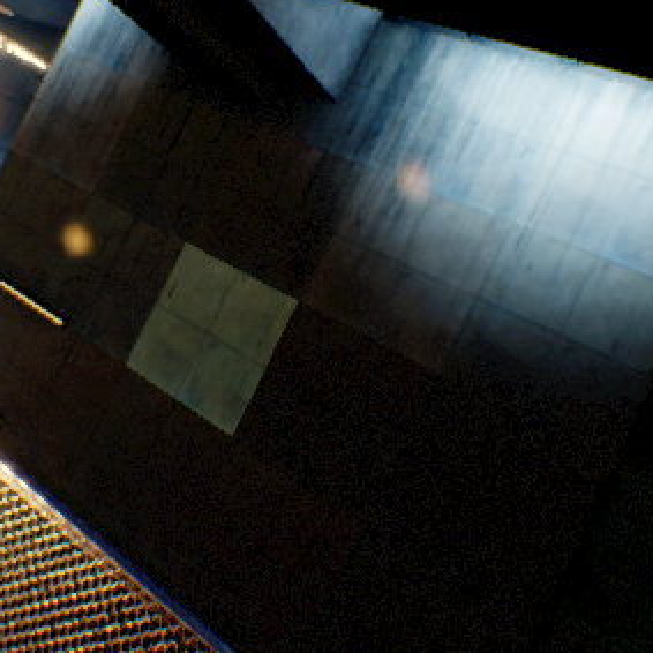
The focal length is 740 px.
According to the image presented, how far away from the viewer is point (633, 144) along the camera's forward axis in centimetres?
1322

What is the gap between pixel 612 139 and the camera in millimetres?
13322

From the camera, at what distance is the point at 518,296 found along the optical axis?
44.6 ft

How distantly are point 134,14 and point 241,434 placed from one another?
27.3ft

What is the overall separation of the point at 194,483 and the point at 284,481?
76.7 inches

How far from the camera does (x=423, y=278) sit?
1416 cm

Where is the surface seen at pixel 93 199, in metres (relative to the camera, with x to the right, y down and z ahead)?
(-5.59, -3.06, 16.87)

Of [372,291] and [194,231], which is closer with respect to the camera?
[372,291]

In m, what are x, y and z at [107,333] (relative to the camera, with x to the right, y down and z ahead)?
(-4.96, 0.12, 16.33)

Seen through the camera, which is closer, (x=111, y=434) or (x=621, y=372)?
(x=621, y=372)

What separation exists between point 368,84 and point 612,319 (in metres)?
6.36

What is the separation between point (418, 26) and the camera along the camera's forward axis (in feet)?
48.2

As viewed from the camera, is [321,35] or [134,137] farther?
[134,137]

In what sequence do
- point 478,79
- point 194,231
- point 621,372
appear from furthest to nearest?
point 194,231 → point 478,79 → point 621,372

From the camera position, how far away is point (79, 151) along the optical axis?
676 inches

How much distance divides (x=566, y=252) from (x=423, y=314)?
267 centimetres

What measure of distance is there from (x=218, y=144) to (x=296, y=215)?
262cm

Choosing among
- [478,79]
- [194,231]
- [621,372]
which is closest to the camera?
[621,372]

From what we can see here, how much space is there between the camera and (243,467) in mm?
14944

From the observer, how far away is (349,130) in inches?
587

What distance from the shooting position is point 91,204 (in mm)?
16881

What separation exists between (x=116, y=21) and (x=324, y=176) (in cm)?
730

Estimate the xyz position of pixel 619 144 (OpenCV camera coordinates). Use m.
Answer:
(5.00, -3.24, 13.28)
